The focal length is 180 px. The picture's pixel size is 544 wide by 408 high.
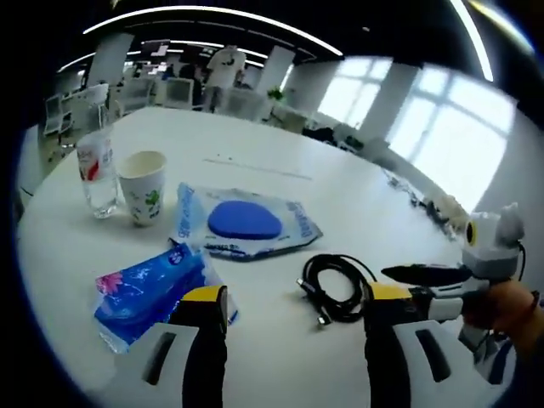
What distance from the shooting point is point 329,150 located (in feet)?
3.207

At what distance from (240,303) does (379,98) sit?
3474mm

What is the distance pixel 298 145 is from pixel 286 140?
0.062 m

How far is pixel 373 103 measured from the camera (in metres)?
2.574

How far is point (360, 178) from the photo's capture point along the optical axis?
0.755 m

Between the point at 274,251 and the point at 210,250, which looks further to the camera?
the point at 274,251

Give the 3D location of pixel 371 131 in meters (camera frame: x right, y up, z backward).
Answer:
(1.373, 1.338, -2.662)

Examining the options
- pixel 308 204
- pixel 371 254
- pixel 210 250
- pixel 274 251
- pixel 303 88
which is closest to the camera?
pixel 210 250

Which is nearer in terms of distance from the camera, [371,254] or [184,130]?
[371,254]

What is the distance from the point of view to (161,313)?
11.2 cm

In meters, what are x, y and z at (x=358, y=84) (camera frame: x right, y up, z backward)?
(1.402, 2.591, -2.893)

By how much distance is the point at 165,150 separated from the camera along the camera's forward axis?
35.1 centimetres

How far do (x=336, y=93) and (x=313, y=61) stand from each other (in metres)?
2.136

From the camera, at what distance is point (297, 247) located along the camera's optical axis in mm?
271

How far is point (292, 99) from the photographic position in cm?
503.5

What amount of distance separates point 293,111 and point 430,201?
280.8 centimetres

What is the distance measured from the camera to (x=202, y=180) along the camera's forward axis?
31.4 cm

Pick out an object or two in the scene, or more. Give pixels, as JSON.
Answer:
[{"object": "clear bag", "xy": [246, 222]}]
